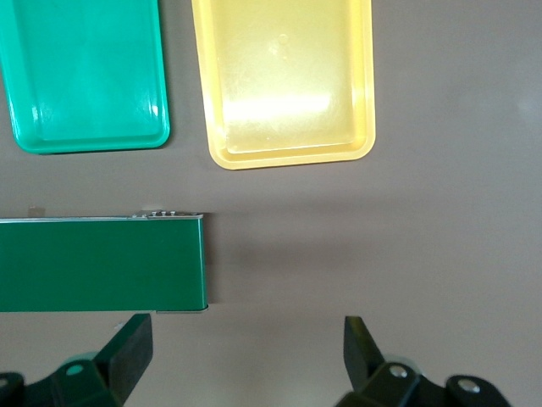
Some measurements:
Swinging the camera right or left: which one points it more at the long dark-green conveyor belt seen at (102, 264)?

Left

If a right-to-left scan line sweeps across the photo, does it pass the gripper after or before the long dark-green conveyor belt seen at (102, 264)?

Before

